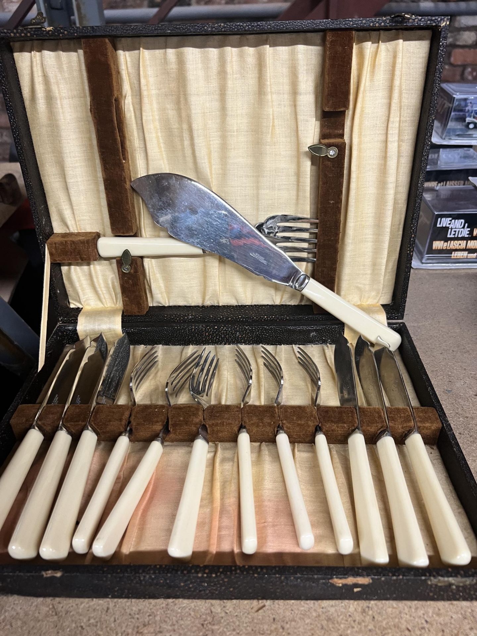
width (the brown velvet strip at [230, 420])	25 mm
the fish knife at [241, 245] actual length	274 mm
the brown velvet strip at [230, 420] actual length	342 mm
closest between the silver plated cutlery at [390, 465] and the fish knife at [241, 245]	The silver plated cutlery
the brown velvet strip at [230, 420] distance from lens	449 mm
